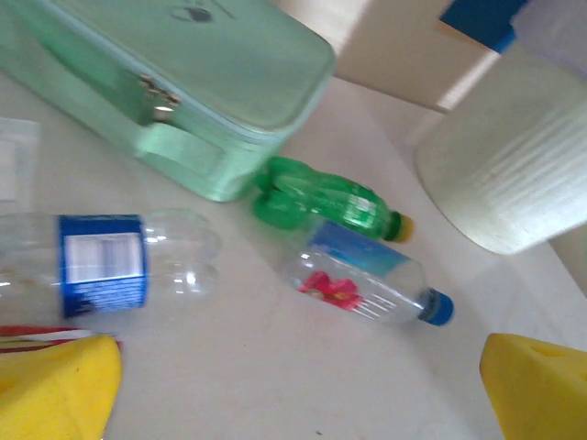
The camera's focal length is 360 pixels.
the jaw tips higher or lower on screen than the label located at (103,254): Lower.
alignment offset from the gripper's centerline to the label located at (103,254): 0.100 m to the left, then 0.024 m down.
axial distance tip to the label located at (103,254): 0.088 m.
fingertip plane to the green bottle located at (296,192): 0.207 m.
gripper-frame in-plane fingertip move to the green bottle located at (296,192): 0.001 m to the left, then 0.036 m down.
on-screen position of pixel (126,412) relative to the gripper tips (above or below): Below.
